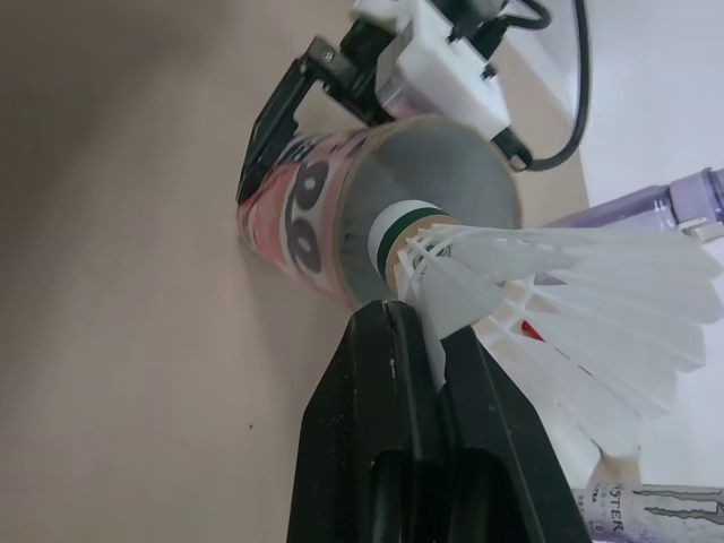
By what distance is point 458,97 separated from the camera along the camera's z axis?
151mm

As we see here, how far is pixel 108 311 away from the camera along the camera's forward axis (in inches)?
7.58

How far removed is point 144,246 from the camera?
211 mm

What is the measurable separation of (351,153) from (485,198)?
0.04 metres

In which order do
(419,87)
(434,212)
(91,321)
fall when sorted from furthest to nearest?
1. (91,321)
2. (419,87)
3. (434,212)

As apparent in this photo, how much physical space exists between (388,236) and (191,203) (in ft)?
0.51

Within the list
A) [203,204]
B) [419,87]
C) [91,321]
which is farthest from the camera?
[203,204]

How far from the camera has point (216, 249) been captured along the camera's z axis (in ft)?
0.78

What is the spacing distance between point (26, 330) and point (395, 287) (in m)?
0.15

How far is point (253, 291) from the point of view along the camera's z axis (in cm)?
24.5

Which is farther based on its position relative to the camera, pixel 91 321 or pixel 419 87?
pixel 91 321

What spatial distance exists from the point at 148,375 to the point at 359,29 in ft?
0.59

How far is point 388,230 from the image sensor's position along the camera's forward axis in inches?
4.53

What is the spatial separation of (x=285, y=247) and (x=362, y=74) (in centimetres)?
9.2

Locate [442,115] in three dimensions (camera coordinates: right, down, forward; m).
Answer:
(0.028, -0.056, 0.156)

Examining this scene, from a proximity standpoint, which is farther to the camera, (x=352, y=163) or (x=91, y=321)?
(x=91, y=321)

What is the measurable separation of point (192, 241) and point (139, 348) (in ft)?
0.20

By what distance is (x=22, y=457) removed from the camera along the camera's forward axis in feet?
0.52

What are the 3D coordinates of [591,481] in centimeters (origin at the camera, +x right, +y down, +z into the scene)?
(22.0, 19.9, 42.1)

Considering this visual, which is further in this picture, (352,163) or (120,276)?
(120,276)

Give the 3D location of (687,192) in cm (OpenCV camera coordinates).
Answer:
(27.8, -7.0, 37.4)

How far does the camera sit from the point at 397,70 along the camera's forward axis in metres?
0.14

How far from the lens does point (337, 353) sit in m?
0.07
